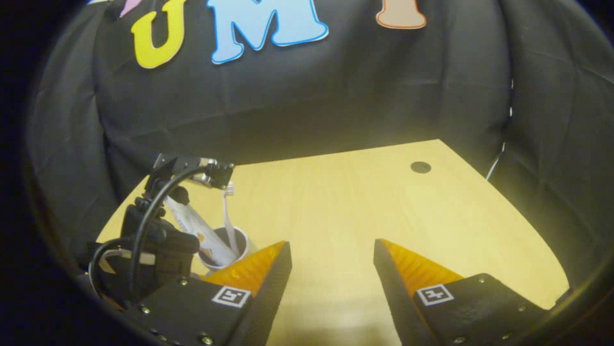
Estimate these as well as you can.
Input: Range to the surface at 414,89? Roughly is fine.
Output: around 46 centimeters
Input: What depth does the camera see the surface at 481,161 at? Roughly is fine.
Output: around 53 centimeters
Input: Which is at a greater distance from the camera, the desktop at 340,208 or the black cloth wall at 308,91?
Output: the black cloth wall
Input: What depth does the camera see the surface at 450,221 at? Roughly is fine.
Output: around 31 centimeters
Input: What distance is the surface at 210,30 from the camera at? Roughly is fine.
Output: around 44 centimeters
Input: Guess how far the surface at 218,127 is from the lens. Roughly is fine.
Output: around 62 centimeters
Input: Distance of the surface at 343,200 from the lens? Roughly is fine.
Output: around 44 centimeters
